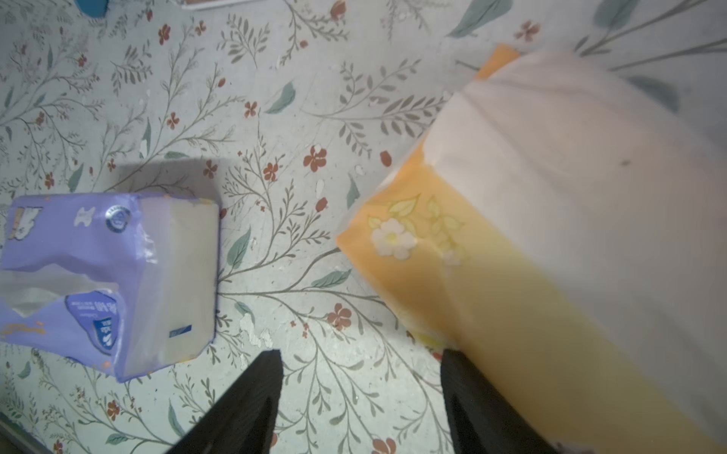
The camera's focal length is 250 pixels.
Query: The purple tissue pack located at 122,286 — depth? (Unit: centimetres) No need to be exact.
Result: 14 cm
